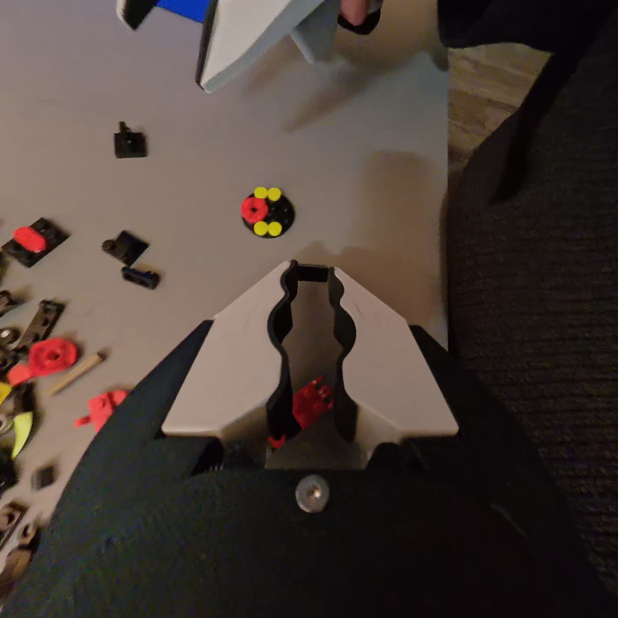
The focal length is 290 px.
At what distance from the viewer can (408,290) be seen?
0.18m

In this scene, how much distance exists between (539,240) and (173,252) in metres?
0.19

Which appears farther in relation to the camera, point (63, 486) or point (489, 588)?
point (63, 486)

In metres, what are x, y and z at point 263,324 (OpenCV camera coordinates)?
(-0.015, 0.005, 0.095)

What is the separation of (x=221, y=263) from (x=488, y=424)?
0.15m

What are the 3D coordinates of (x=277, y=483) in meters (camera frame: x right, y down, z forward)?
(-0.005, 0.031, 0.053)

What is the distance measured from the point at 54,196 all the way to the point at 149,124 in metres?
0.07

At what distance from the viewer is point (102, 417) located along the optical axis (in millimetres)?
134

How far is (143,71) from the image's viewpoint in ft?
0.63

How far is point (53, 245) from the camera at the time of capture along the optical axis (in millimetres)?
155

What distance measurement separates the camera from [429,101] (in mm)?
226

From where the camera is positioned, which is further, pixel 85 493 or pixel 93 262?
pixel 93 262

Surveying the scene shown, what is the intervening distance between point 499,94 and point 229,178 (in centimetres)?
177.5

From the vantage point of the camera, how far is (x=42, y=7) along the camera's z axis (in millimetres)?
192

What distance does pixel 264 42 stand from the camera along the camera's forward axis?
10.0cm

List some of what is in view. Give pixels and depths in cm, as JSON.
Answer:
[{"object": "red brick assembly", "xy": [311, 401], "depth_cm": 14.7}]

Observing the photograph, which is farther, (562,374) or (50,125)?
(50,125)

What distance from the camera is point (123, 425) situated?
0.07 meters
